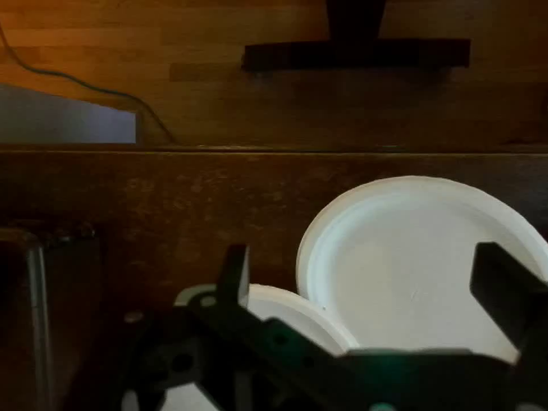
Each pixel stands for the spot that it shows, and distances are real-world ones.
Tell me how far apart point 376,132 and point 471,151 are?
3.146 ft

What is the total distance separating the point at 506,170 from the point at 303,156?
221 millimetres

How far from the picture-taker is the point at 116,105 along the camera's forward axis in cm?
154.7

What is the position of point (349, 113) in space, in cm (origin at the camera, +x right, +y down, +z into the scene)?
(25.3, -30.9, 139.6)

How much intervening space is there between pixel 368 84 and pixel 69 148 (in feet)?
3.492

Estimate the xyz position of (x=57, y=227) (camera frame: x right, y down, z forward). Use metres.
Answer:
(-0.251, 0.026, 0.493)

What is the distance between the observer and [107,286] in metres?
0.548

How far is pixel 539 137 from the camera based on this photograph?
1.301 m

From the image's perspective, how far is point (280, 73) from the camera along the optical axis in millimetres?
1422

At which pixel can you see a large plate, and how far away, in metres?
[408,257], 0.428 metres

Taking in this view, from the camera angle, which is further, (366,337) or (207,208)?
(207,208)

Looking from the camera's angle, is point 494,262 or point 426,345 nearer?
point 494,262

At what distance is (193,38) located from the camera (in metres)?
1.465

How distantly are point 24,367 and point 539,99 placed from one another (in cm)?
147.0

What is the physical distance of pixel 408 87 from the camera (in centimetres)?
135.5

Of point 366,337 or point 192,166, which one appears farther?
point 192,166

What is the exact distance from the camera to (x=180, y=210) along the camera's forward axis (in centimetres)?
52.0

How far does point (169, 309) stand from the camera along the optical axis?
0.536m
